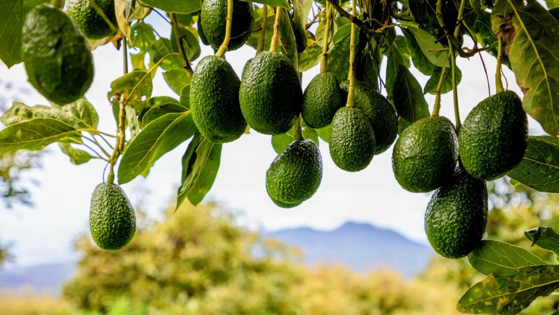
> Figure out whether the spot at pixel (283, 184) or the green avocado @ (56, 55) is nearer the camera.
The green avocado @ (56, 55).
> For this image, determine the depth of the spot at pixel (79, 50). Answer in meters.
0.661 m.
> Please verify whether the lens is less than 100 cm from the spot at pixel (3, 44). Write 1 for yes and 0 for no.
1
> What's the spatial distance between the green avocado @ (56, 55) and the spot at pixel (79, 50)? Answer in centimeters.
2.1 cm.
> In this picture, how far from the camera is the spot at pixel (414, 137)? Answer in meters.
0.818 m.
